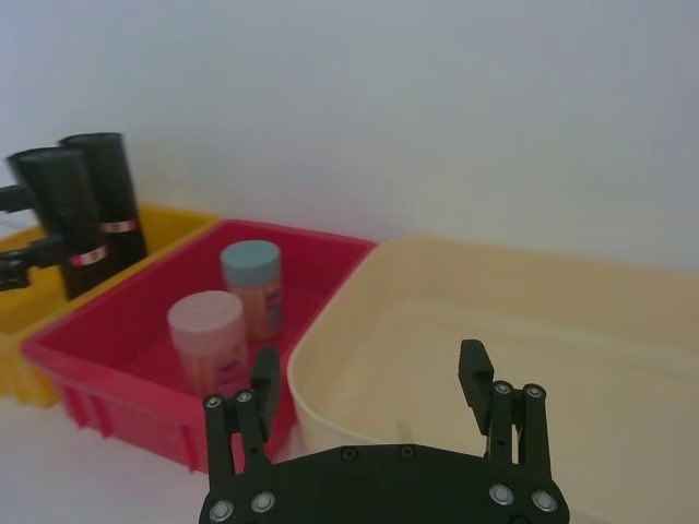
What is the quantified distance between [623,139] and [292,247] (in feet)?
0.97

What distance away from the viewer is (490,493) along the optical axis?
0.10 metres

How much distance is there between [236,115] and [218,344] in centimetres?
26.4

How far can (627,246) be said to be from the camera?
0.34 m

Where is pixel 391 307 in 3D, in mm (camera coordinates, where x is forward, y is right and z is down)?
(416, 39, 44)

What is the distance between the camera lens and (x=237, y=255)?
1.184ft

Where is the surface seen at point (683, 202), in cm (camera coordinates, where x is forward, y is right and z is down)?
(31.6, 24.7, -4.4)

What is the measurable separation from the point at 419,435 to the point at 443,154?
0.23m

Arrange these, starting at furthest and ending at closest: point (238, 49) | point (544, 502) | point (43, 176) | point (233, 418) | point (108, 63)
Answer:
point (108, 63), point (238, 49), point (43, 176), point (233, 418), point (544, 502)

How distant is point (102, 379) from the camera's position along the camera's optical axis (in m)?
0.26

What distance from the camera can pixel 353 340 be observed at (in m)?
0.36

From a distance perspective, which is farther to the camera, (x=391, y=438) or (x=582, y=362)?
(x=582, y=362)

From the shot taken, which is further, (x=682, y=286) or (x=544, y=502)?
(x=682, y=286)

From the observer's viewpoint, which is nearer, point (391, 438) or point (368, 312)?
point (391, 438)

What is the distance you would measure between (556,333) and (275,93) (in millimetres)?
343

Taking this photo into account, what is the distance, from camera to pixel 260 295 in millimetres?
360

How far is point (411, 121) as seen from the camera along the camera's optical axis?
0.37m

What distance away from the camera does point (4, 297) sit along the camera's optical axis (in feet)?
1.38

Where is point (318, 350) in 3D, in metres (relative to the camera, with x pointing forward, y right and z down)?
(0.292, -0.022, 0.061)

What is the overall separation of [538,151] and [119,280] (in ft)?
1.17

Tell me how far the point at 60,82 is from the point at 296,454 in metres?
0.51

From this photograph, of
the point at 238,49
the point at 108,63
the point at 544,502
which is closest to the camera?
the point at 544,502

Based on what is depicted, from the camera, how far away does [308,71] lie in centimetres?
38.9
